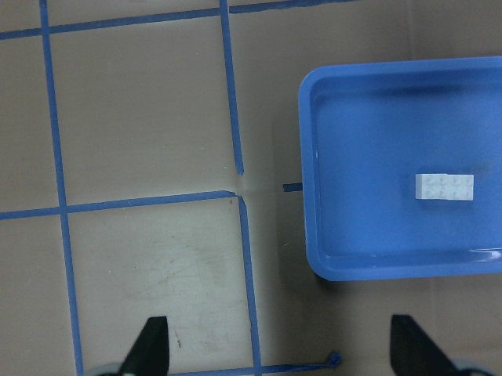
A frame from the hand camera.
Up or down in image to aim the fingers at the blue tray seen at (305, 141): up
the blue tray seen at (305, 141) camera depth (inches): 17.6
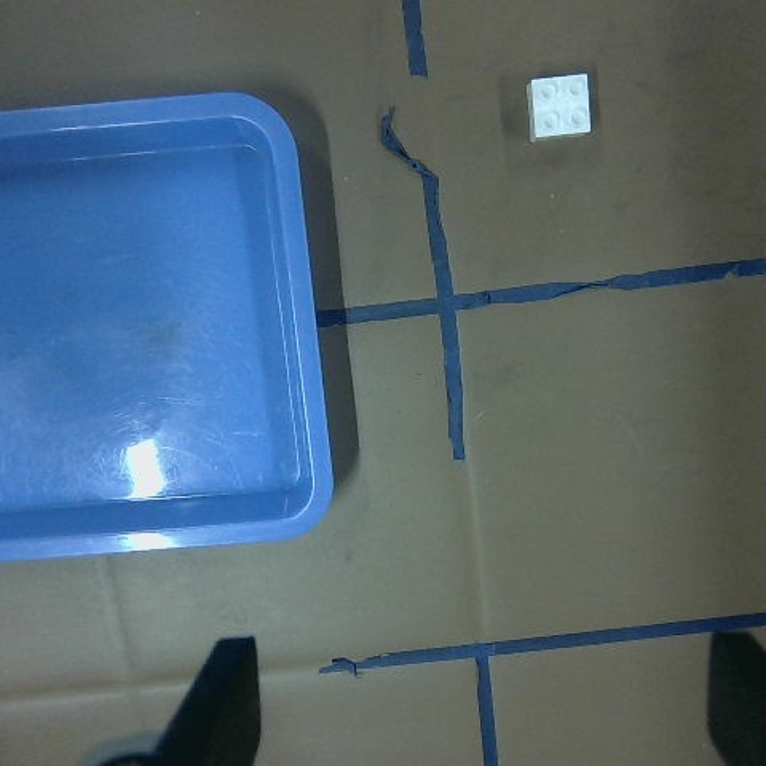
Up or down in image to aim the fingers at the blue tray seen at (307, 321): up
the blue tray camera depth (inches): 17.0
